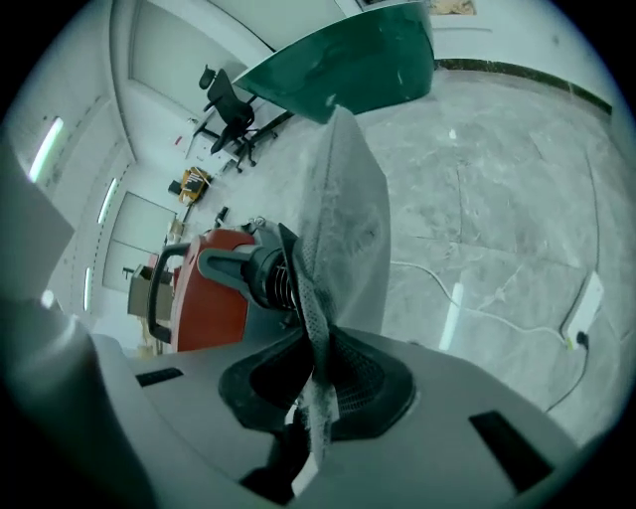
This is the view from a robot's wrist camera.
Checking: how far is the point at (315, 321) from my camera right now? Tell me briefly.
9.0cm.
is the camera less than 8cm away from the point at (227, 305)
No
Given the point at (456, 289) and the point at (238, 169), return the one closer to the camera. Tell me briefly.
That would be the point at (456, 289).
